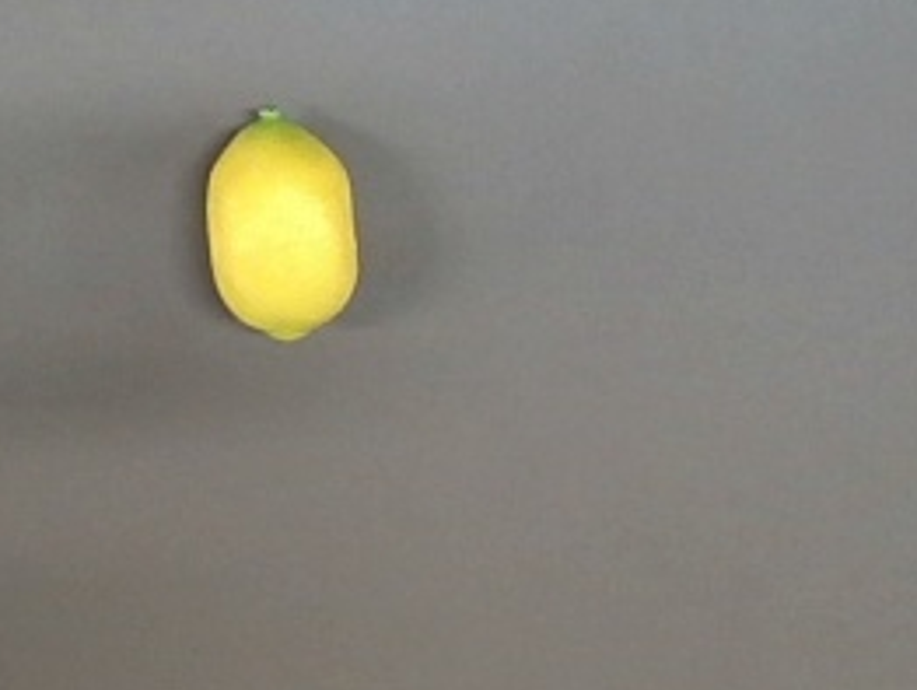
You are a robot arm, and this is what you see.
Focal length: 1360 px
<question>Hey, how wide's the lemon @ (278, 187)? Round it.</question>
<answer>2 inches.</answer>
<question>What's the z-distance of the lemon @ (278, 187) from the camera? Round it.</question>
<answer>20 inches.</answer>
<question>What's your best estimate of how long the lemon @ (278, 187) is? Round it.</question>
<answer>4 inches.</answer>
